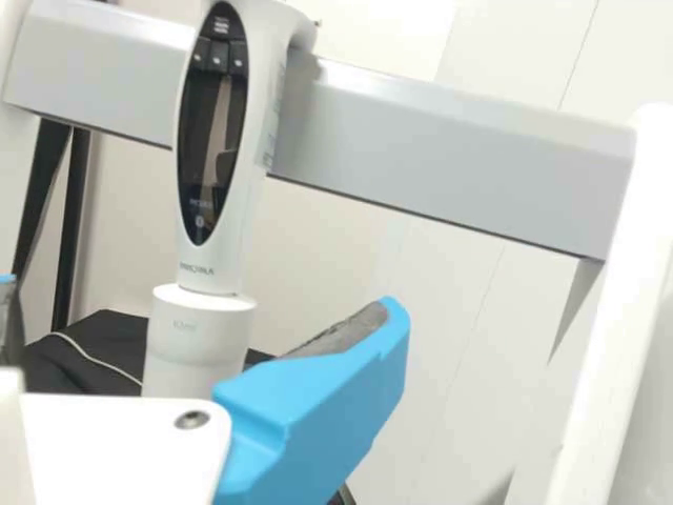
(1) I'd like the distance from the camera to pixel (606, 443). Answer in cm. Tell me briefly.
Solution: 16.7 cm, roughly.
(2) Who is nearer to the camera, the pipette at (211, 264) or pixel (309, 168)? Answer in a sentence.
Solution: That's the pipette at (211, 264).
(3) Give the 3D distance separating the pipette at (211, 264) and pixel (93, 202). Answer in cm. Answer in a sentence.
Solution: It's about 114.9 cm.
(4) Please tell me the depth of pixel (93, 202) as seen from the camera. Answer in cm. Answer in a sentence.
Solution: The depth is 115.1 cm.
(5) pixel (219, 274) or pixel (286, 210) nearer to camera
Answer in a sentence.
Solution: The closer one is pixel (219, 274).
(6) what depth is pixel (408, 99) at
Answer in cm. Tell me briefly.
Solution: Somewhere near 18.1 cm.
(7) Pixel (309, 168) from pixel (408, 99), distance in cm? Tell me briefly.
Solution: Somewhere around 4.8 cm.
(8) Compute the depth of pixel (317, 213) in camera coordinates. Answer in cm. Tell me briefly.
Solution: Approximately 103.7 cm.
